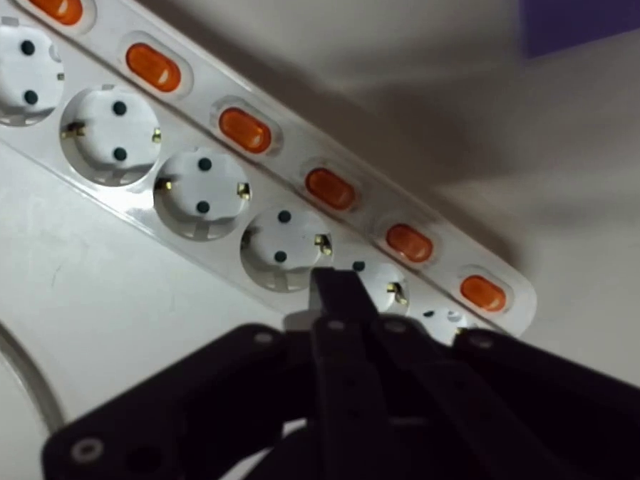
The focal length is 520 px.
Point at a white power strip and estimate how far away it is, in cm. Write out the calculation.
Pixel: (102, 96)
Edge pixels: (128, 221), (223, 64)
Size in pixels = √((223 − 128)² + (221 − 64)²) = 184 px
Physical size ≈ 7.2 cm
Depth = focal length × physical size / size in pixels = 520 × 7.2 / 184 = 20.3 cm
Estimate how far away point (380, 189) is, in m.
0.21
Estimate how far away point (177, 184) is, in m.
0.23
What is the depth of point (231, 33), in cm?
22.6
